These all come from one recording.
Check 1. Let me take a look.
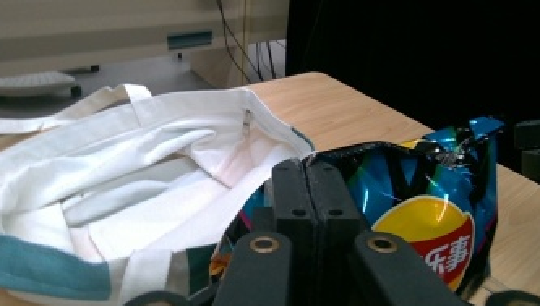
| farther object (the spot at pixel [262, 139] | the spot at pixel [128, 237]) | spot at pixel [262, 139] |
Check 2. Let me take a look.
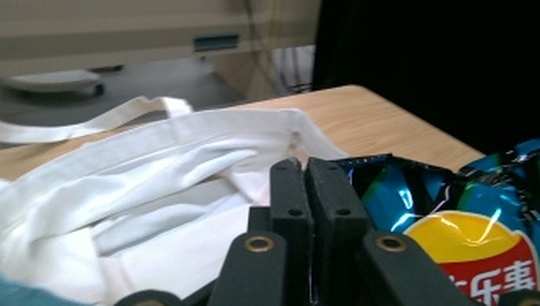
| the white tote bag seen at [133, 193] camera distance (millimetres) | 331 |
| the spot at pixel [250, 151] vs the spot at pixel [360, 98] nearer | spot at pixel [250, 151] |
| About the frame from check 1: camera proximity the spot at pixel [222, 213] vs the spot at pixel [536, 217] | spot at pixel [222, 213] |
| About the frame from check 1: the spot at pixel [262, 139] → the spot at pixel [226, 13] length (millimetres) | 1334 |
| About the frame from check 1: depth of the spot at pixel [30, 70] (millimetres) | 1259 |
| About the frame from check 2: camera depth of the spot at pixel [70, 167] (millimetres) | 317 |
